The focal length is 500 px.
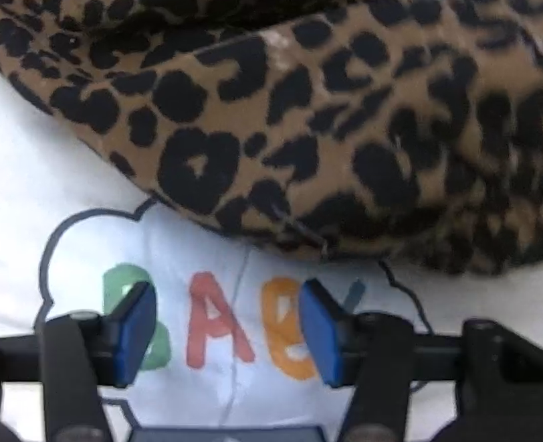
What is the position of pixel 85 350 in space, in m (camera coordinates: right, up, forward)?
(-0.034, -0.024, 0.087)

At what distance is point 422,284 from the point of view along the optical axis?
25.3 centimetres

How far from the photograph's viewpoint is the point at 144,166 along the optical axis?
16.7 centimetres

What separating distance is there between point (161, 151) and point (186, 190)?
0.052 ft

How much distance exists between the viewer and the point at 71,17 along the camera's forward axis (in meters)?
0.194

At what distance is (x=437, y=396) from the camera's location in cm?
22.5

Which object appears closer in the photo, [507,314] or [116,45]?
[116,45]

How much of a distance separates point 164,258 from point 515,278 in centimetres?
20.7

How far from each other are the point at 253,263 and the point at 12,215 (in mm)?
105

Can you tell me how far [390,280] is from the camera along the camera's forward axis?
24.6 cm

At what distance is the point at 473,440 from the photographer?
0.062m

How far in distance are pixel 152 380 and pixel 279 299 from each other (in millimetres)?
66

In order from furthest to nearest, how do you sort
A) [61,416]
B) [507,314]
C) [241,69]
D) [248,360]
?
1. [507,314]
2. [248,360]
3. [241,69]
4. [61,416]

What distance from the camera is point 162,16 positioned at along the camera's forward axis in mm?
194

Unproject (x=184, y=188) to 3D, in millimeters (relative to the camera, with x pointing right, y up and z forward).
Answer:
(-29, 11, 166)

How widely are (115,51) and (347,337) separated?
16.2cm

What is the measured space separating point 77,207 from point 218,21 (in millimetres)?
100

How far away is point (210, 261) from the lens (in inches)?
8.46

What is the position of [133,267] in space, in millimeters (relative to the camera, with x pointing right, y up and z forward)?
(-56, -19, 200)

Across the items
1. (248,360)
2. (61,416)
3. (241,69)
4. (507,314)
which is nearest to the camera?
(61,416)

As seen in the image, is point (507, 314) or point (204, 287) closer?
point (204, 287)

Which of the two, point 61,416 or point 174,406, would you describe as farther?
point 174,406

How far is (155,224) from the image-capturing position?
0.211 metres
